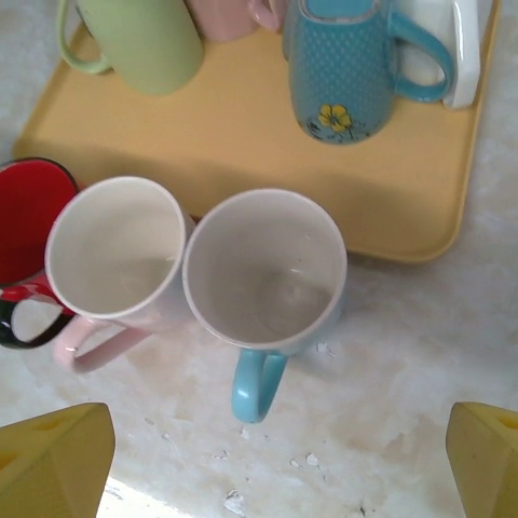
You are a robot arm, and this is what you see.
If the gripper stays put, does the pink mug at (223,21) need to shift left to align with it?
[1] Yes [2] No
[2] No
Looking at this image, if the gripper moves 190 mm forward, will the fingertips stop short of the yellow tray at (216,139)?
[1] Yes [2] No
[1] Yes
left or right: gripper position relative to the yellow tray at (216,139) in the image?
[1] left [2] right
[2] right
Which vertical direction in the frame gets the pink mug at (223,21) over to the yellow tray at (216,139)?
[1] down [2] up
[1] down
